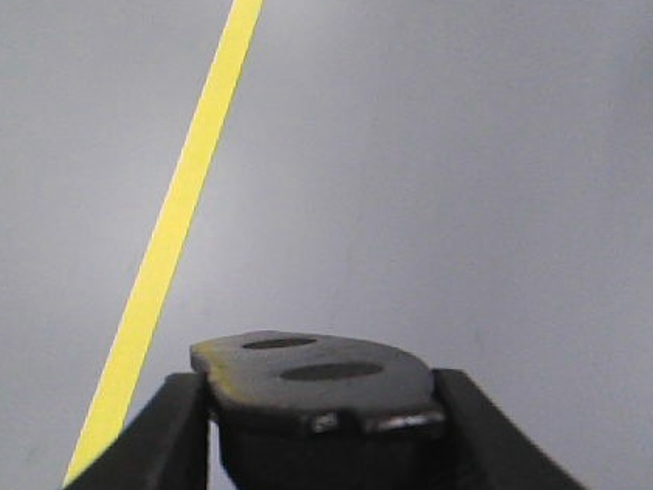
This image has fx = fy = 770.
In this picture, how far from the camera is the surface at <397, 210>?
About 123.3 cm.
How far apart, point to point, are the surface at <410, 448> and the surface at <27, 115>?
About 137.7 cm.
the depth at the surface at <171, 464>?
About 9.4 cm.
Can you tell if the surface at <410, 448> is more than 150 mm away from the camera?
No.
